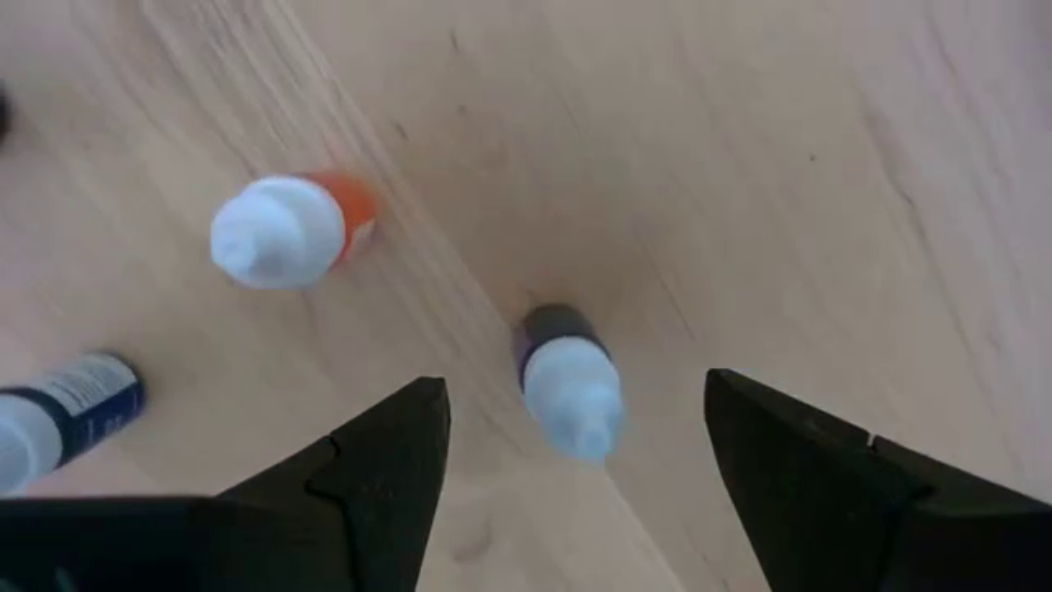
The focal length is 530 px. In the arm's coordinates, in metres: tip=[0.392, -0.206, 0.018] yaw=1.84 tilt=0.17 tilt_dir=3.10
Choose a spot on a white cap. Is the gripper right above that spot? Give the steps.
White cap: pixel (566, 382)
Spot straight below the gripper: (580, 388)
Gap right in the picture ≈ -0.005 m
Gap up in the picture ≈ 0.008 m
Picture right, in the arm's axes = (cos(yaw), sin(yaw)) = (cos(1.84), sin(1.84)) = (-0.266, 0.964)
Picture up, in the arm's axes = (-sin(yaw), cos(yaw)) = (-0.964, -0.266)
Move = gap right × picture right + gap up × picture up = -0.005 × (-0.266, 0.964) + 0.008 × (-0.964, -0.266) = (-0.006, -0.007) m
Target = tip + move = (0.392, -0.206) + (-0.006, -0.007) = (0.386, -0.213) m
Length of the move = √((-0.006)² + (-0.007)²) = 0.009 m
Lined up (within 0.02 m)? 0.009 < 0.02, so yes
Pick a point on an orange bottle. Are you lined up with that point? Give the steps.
Orange bottle: pixel (290, 231)
Spot straight below the gripper: (580, 388)
Gap right in the picture ≈ -0.047 m
Gap up in the picture ≈ 0.034 m
Picture right, in the arm's axes = (cos(yaw), sin(yaw)) = (cos(1.84), sin(1.84)) = (-0.266, 0.964)
Picture up, in the arm's axes = (-sin(yaw), cos(yaw)) = (-0.964, -0.266)
Move = gap right × picture right + gap up × picture up = -0.047 × (-0.266, 0.964) + 0.034 × (-0.964, -0.266) = (-0.020, -0.054) m
Target = tip + move = (0.392, -0.206) + (-0.020, -0.054) = (0.372, -0.260) m
Length of the move = √((-0.020)² + (-0.054)²) = 0.058 m
Lined up (within 0.02 m)? 0.058 ≥ 0.02, so no
